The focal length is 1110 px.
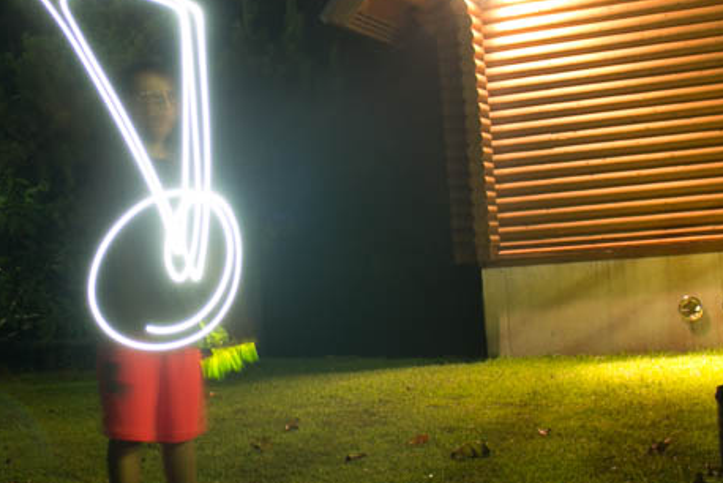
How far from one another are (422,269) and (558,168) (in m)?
3.80

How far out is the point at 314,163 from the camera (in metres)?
15.9

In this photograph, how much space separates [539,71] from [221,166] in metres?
4.34

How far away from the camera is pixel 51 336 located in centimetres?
1504

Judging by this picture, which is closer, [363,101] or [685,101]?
[685,101]

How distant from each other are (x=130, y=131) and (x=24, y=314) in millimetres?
10651

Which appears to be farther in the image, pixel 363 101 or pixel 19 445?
pixel 363 101

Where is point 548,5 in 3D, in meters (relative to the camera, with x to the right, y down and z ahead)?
(1.98, -2.52, 12.10)

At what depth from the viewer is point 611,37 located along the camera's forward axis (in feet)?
39.4

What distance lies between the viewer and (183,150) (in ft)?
17.0

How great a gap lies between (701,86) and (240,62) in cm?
571

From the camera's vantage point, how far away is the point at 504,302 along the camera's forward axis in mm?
12151

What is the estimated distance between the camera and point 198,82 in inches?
215

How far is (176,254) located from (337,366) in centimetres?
796

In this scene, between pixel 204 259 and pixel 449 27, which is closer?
pixel 204 259

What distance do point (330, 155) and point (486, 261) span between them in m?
4.39

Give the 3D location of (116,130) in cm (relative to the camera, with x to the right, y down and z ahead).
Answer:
(-116, -53, 513)

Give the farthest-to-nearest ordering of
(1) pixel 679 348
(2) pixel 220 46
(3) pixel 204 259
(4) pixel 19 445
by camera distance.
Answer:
(2) pixel 220 46 → (1) pixel 679 348 → (4) pixel 19 445 → (3) pixel 204 259

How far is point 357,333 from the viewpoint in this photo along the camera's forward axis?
15975mm

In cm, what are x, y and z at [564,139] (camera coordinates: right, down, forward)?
(214, -109, 1217)

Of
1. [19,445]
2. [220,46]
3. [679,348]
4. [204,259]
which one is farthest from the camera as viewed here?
[220,46]

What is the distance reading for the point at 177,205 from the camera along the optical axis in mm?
5043

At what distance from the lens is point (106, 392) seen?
483cm
